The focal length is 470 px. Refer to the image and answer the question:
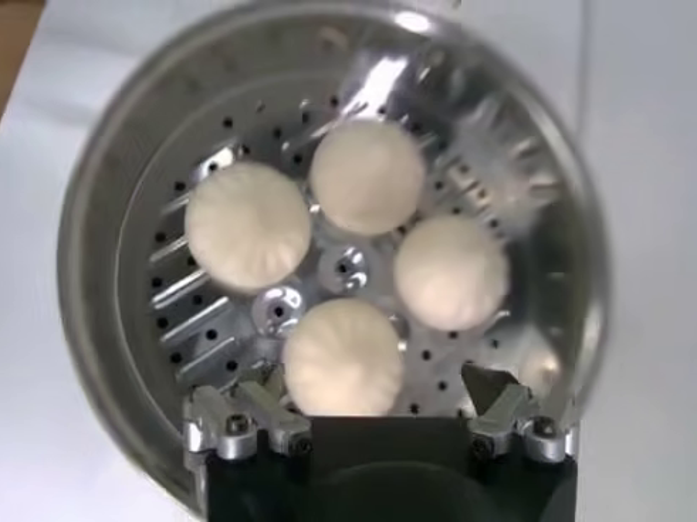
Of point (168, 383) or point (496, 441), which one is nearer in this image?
point (496, 441)

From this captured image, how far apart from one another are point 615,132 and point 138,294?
0.524m

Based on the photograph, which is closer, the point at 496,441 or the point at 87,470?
the point at 496,441

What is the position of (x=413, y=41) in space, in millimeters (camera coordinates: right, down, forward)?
(42, -139, 300)

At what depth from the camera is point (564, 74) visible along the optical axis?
597 millimetres

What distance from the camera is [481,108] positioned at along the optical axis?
32.2 cm

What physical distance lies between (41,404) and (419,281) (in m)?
0.334

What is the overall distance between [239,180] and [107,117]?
7.4 cm

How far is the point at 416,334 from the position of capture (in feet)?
1.041

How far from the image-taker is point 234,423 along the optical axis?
15.0cm

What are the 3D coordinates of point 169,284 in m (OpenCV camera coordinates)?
(-0.110, 0.014, 0.290)

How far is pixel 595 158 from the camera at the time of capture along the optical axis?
21.89 inches

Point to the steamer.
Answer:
(119,355)

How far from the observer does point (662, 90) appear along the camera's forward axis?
49.1cm

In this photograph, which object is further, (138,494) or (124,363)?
(138,494)

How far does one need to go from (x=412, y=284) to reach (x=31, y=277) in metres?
0.336

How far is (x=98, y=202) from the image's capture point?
23.6 centimetres

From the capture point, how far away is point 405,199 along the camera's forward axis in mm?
302
